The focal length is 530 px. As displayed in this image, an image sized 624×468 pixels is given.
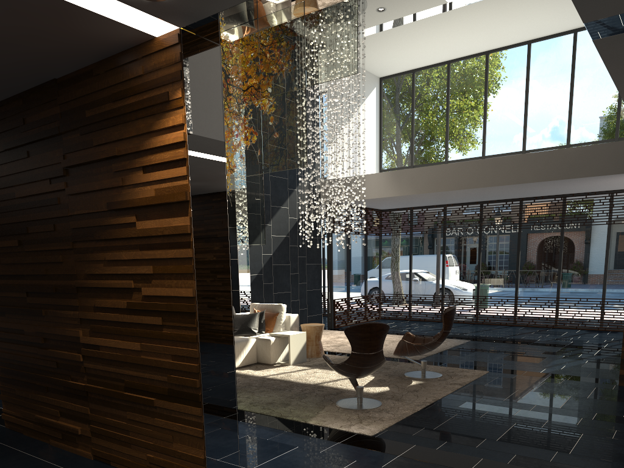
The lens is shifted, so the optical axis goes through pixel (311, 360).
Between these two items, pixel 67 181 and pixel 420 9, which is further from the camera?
pixel 420 9

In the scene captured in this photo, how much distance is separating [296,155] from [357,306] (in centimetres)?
905

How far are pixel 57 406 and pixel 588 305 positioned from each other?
1043 cm

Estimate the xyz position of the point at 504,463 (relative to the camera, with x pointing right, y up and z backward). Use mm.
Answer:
(1443, -772, -3931)

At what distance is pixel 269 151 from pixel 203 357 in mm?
1930

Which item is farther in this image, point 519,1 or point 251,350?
point 519,1

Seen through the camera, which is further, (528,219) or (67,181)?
(528,219)

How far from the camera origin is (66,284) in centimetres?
402

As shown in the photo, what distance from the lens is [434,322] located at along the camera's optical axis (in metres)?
12.9

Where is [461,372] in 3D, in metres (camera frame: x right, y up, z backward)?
(2.02, -0.17, -7.08)

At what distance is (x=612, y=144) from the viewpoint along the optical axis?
837 cm

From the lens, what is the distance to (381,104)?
1298cm

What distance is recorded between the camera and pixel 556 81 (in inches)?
422

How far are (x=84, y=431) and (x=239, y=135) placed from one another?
273 cm

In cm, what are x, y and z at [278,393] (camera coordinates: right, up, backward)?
(-39, -39, -612)

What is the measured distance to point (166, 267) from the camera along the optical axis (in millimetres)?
3283

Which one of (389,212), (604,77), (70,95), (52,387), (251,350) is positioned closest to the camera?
(70,95)

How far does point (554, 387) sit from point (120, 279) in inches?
196

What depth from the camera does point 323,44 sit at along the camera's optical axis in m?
3.78

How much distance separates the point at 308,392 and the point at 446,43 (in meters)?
8.93

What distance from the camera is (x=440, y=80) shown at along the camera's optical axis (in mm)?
12060

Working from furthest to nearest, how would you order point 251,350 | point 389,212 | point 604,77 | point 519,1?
point 389,212 > point 604,77 > point 519,1 > point 251,350

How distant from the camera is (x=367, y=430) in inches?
186
